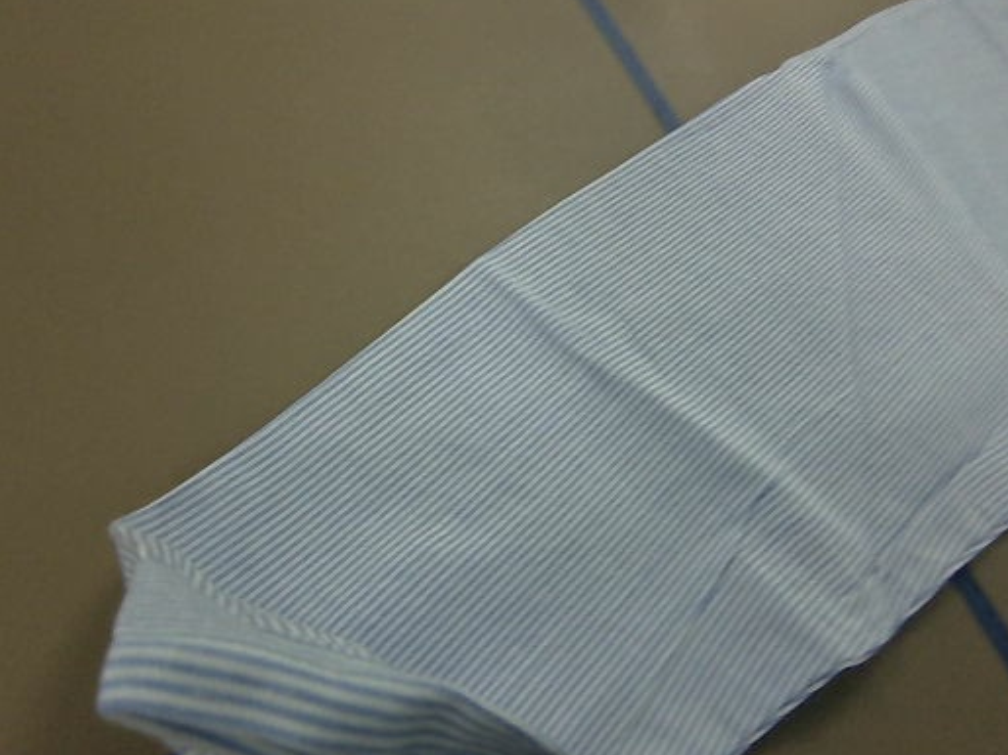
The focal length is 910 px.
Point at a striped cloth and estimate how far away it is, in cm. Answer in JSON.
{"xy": [668, 460], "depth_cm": 30.0}
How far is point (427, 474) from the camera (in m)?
0.280
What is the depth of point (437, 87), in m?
0.378
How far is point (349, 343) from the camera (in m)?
0.300
